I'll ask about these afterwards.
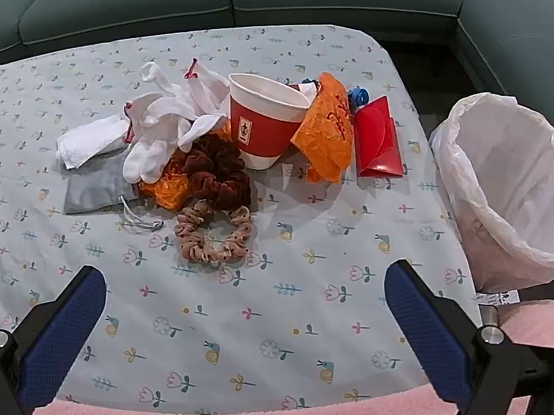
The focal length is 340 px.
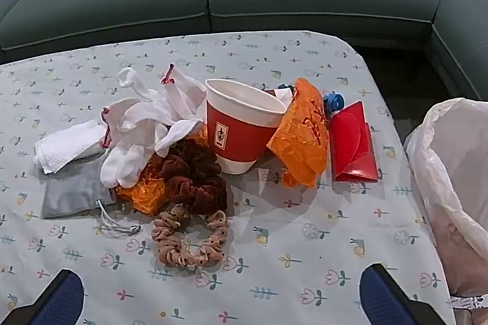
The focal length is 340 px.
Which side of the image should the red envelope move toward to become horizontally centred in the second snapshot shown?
left

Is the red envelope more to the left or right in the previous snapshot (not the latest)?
right

